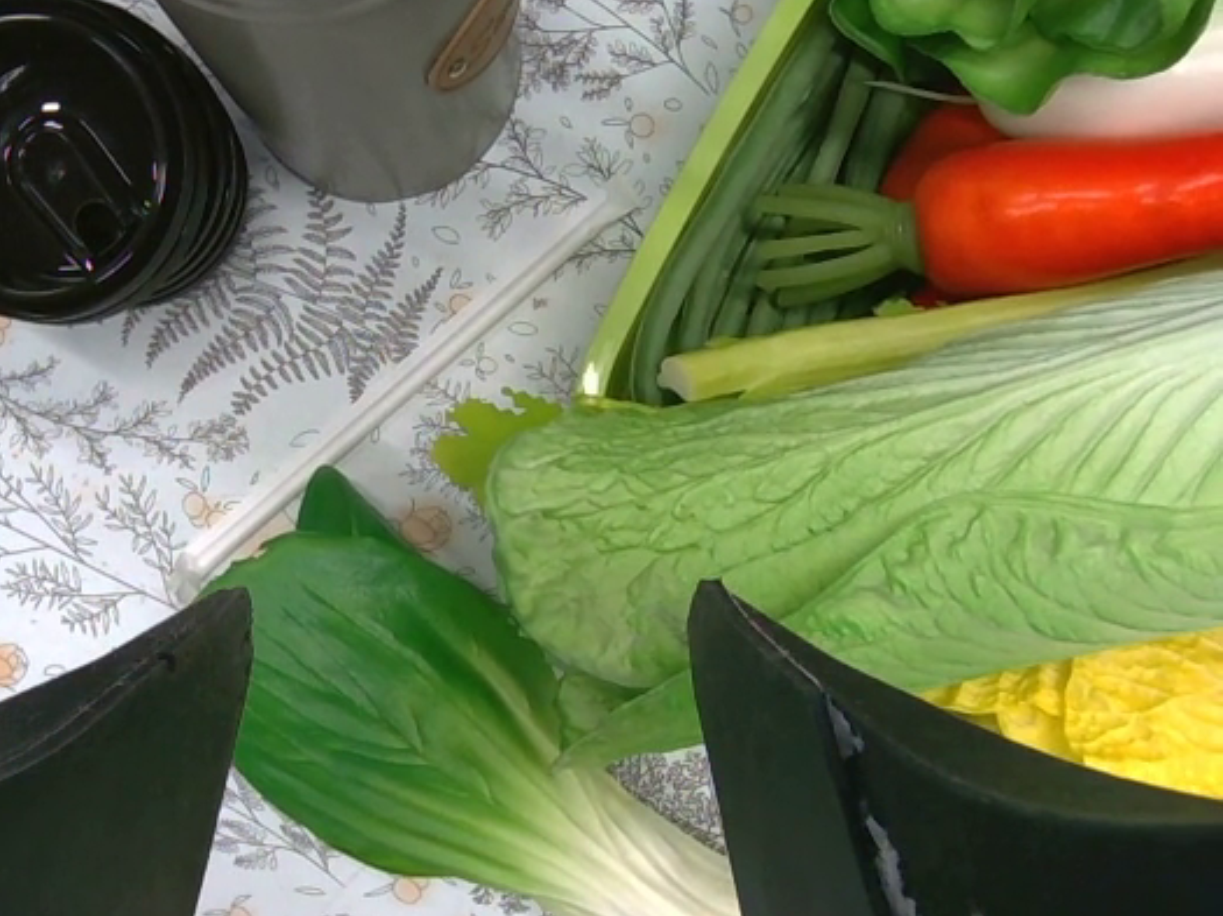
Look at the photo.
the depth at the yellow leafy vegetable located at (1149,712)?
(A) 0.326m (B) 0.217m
(B)
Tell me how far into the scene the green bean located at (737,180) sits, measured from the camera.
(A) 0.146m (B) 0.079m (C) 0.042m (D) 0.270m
(D)
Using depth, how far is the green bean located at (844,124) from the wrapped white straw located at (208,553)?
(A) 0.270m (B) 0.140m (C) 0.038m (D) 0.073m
(A)
